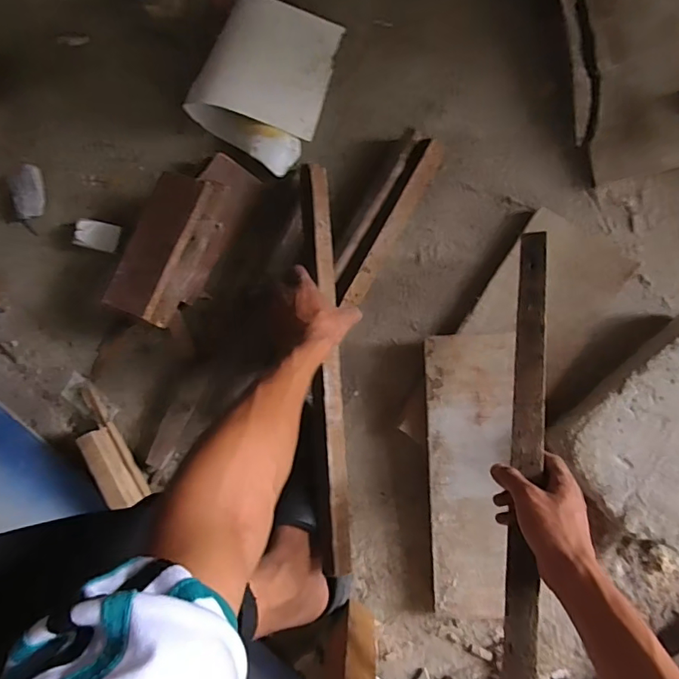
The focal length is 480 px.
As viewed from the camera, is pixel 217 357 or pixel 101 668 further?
pixel 217 357

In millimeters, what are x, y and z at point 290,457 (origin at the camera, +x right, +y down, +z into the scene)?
(-39, 95, 385)

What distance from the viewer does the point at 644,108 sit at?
0.605 meters

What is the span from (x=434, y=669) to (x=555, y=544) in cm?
33.0

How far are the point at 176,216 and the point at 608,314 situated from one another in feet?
1.879

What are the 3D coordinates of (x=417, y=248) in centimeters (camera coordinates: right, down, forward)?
(10.9, -12.7, 66.5)

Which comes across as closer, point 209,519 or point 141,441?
point 209,519

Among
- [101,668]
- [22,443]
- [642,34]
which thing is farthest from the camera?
[22,443]

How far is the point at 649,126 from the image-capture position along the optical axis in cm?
60.9

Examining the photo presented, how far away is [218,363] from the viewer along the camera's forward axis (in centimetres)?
68.8

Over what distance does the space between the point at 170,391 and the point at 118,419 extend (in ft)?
0.299

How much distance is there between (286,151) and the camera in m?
0.672

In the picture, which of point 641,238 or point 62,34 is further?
point 62,34

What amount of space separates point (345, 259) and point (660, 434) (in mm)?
425

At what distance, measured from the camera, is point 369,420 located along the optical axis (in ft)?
2.141

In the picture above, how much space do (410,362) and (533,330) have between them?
0.560ft

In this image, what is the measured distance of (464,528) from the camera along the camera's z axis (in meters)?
0.606

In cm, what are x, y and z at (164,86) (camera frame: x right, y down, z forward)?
(-26.3, -38.1, 71.3)

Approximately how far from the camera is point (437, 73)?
67.8 cm

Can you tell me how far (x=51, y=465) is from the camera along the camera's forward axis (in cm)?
66.5

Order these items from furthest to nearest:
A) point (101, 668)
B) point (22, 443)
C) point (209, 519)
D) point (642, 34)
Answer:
point (22, 443)
point (642, 34)
point (209, 519)
point (101, 668)

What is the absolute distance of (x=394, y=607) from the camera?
634 mm

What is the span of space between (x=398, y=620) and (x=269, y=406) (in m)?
0.428
